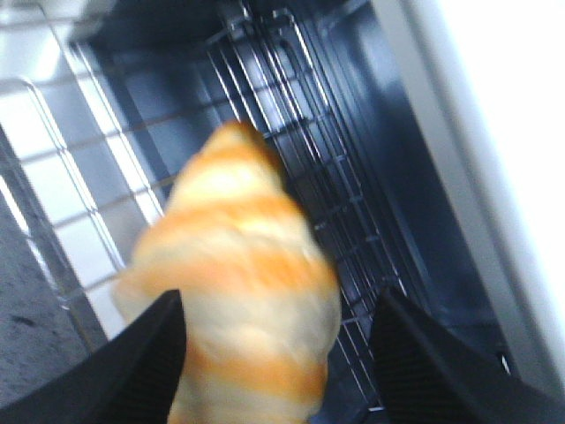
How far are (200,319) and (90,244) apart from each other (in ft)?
0.25

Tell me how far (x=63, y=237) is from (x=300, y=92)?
0.530 ft

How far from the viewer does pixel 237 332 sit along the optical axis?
0.14 m

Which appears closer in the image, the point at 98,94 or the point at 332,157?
the point at 98,94

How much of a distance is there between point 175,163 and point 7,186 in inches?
2.97

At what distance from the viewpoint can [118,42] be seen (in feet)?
0.69

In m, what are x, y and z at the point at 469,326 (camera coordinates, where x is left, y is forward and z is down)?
(-0.123, 0.292, 0.083)

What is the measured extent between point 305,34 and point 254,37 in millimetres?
31

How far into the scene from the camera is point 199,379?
0.445ft

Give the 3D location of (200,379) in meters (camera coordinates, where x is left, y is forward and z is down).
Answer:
(0.027, 0.136, 0.055)

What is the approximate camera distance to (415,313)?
0.319ft

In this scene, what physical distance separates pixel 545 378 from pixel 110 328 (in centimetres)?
15.3

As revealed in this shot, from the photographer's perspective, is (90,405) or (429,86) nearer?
(90,405)

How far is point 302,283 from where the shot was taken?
0.481 ft

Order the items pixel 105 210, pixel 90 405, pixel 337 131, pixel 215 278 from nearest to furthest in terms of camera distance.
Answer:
pixel 90 405, pixel 215 278, pixel 105 210, pixel 337 131

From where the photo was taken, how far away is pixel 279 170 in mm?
167

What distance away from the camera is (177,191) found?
0.540 feet

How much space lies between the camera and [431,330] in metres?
0.09

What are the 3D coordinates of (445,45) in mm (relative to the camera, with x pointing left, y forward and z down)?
(-33, 90, -33)

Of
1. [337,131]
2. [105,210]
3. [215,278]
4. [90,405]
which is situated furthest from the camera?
[337,131]

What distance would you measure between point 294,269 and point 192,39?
155mm

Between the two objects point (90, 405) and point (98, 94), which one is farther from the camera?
point (98, 94)

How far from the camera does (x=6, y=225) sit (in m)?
0.20
